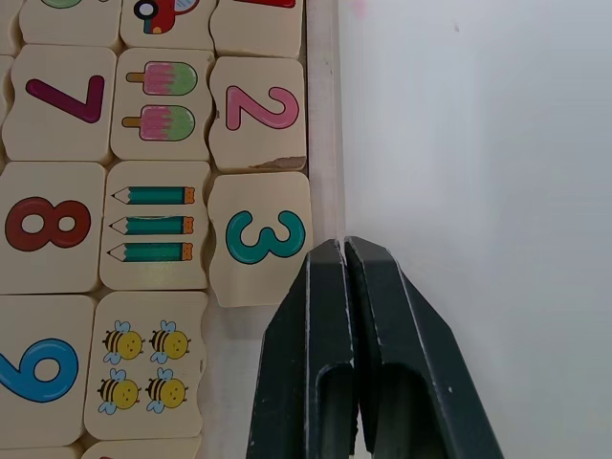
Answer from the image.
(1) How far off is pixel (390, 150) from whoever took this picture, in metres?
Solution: 0.118
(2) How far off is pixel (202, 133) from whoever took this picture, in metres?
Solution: 0.107
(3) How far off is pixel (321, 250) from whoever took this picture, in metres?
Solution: 0.096
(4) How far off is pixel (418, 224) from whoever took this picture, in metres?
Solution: 0.115
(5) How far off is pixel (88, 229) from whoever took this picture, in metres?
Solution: 0.100
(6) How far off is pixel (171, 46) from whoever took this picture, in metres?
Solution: 0.111
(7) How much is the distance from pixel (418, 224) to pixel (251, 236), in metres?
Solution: 0.052
